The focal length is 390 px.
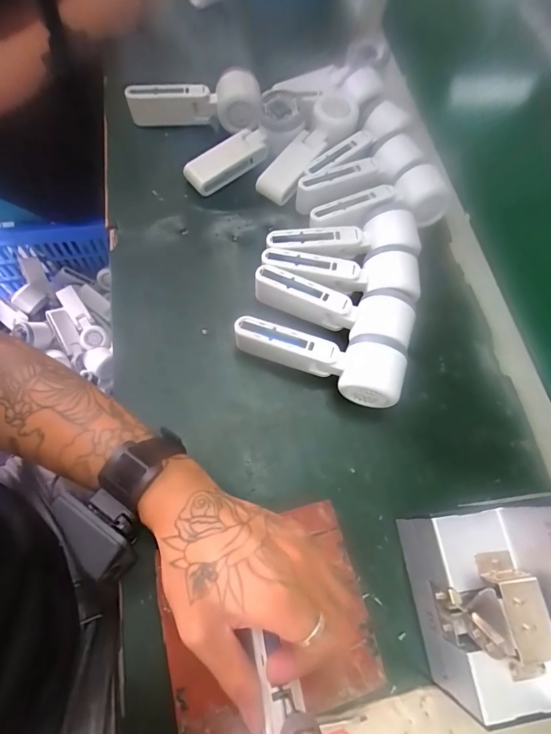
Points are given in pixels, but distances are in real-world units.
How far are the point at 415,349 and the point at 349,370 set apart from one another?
0.320 feet

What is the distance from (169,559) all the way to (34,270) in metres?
0.841

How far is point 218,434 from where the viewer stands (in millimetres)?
366

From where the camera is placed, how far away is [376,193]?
43.1cm

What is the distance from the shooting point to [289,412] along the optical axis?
1.246 ft

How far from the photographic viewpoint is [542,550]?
0.895 feet

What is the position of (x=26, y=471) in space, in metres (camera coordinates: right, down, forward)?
(-0.297, 0.124, 0.462)

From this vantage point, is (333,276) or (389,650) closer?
(389,650)

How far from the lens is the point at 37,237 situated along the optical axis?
2.575 ft

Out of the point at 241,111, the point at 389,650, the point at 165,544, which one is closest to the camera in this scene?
the point at 165,544

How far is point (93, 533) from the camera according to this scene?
259 mm

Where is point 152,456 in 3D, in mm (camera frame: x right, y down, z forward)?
(-88, 64, 276)

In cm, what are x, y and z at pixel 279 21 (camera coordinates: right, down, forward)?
(0.8, -66.5, 74.8)

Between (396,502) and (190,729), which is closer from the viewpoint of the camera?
(190,729)

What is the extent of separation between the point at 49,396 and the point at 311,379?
23.1cm

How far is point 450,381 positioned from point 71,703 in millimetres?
504

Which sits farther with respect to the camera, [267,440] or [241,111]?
[241,111]

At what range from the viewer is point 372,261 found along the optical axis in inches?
15.78

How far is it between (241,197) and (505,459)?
15.93 inches

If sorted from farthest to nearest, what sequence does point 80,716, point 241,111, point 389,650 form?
1. point 241,111
2. point 80,716
3. point 389,650

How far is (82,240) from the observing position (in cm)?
80.7

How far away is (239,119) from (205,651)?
0.529 metres

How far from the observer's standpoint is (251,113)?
0.464 meters
